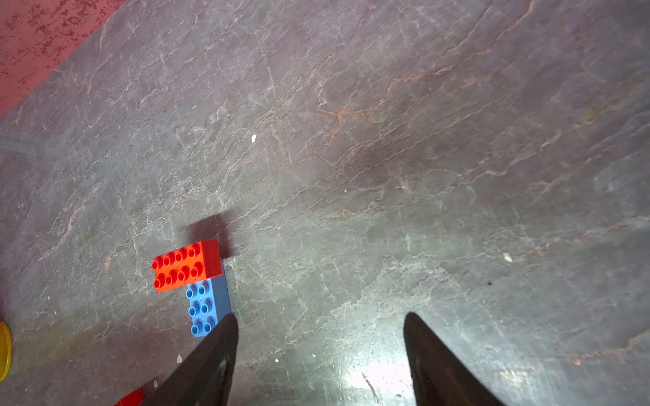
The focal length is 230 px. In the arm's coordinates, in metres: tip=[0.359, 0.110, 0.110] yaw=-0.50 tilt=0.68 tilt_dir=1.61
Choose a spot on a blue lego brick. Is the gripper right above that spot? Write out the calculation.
Blue lego brick: pixel (206, 293)
Going straight down, the gripper lands at: (368, 278)
Offset right in the picture ≈ -0.151 m
Offset up in the picture ≈ -0.023 m
Picture right, in the arm's axes = (cos(yaw), sin(yaw)) = (cos(-0.50), sin(-0.50)) = (0.878, -0.479)
Picture up, in the arm's axes = (-sin(yaw), cos(yaw)) = (0.479, 0.878)
Move = offset right × picture right + offset up × picture up = -0.151 × (0.878, -0.479) + (-0.023) × (0.479, 0.878) = (-0.144, 0.052) m
Target = tip + move = (0.359, 0.110) + (-0.144, 0.052) = (0.215, 0.162) m
Distance to move = √((-0.144)² + 0.052²) = 0.153 m
Lined up (within 0.02 m)? 0.153 ≥ 0.02, so no
